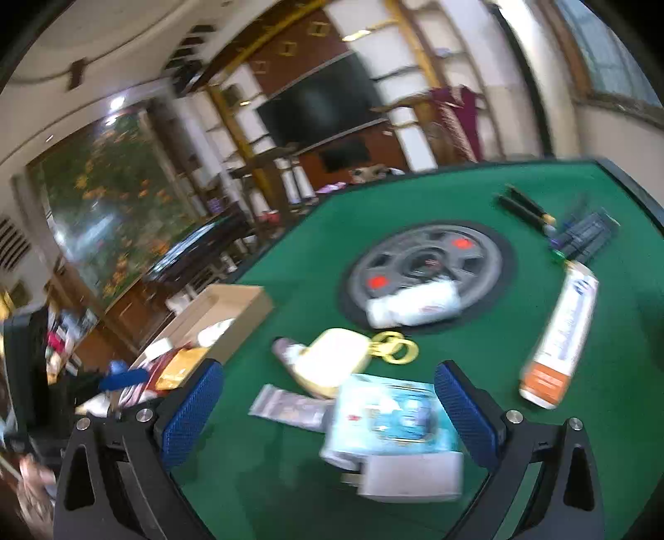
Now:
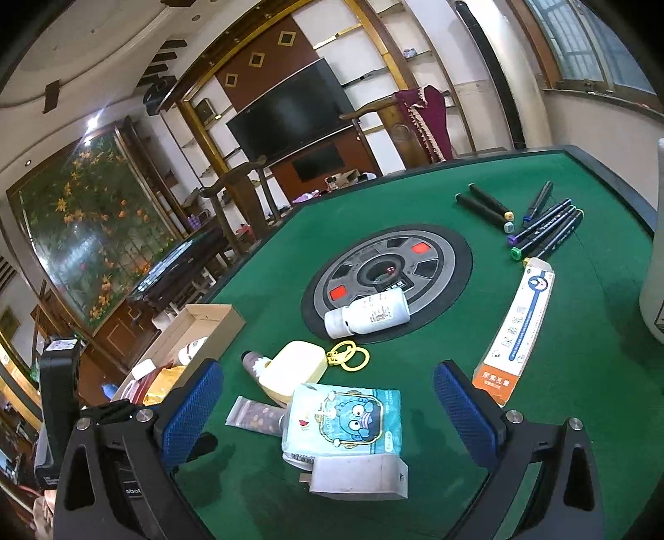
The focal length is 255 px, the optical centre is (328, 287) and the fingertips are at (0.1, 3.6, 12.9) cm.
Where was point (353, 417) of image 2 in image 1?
[409, 413]
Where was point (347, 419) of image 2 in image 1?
[403, 415]
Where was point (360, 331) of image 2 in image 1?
[407, 322]
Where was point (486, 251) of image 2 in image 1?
[528, 252]
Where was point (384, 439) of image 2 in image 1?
[439, 437]
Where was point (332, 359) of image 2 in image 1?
[374, 350]
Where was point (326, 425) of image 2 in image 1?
[379, 421]
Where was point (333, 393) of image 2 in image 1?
[387, 386]
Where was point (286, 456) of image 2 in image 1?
[327, 454]
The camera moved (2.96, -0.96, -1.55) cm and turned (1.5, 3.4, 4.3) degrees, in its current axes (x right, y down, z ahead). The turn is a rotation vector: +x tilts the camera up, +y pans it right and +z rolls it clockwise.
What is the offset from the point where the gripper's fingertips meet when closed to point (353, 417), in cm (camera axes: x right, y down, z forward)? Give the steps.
Same point in image 1: (409, 413)
Lens distortion: too large to triangulate
Depth ≈ 15.4 cm
Right of the camera ≈ 1.7 cm
Down from the camera ≈ 8.7 cm
Offset = (right, down, depth) - fingertips = (1.7, 8.7, 15.4) - (0.1, 3.6, 12.9) = (1.6, 5.1, 2.5) cm
Between the fingers? no
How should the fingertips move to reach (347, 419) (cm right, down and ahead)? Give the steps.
Same point in image 1: (403, 415)
Lens distortion: too large to triangulate
Depth ≈ 15.2 cm
Right of the camera ≈ 1.3 cm
Down from the camera ≈ 8.7 cm
Offset = (right, down, depth) - fingertips = (1.3, 8.7, 15.2) - (0.1, 3.6, 12.9) = (1.2, 5.1, 2.3) cm
Between the fingers? no
